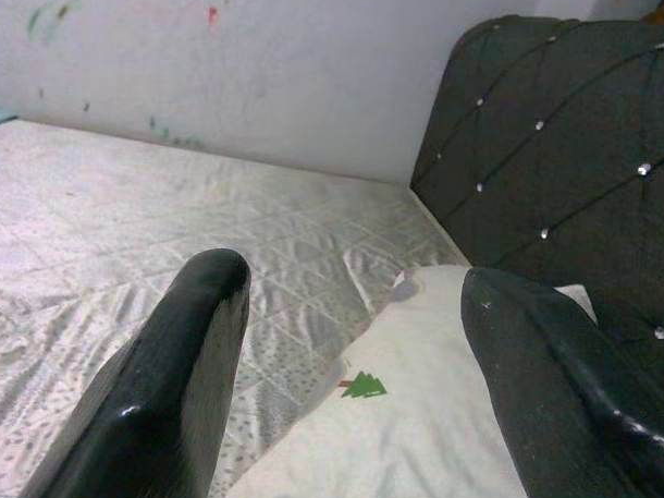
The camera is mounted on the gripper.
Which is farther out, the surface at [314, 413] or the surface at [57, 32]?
The surface at [57, 32]
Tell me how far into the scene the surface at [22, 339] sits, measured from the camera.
Approx. 57.3 centimetres
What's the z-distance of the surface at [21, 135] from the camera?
Approx. 116.7 centimetres
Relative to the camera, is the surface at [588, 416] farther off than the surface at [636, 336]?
No
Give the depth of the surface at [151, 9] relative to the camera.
Approx. 121.5 centimetres
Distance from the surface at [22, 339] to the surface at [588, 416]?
Approx. 68.3 centimetres
